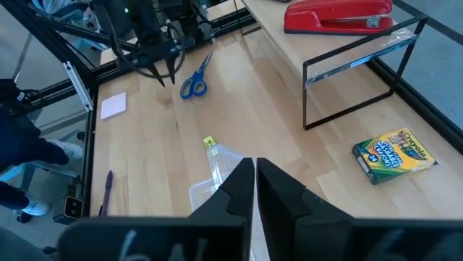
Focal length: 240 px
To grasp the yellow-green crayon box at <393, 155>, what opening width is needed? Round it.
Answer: 11 cm
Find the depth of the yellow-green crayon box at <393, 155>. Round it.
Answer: 40 cm
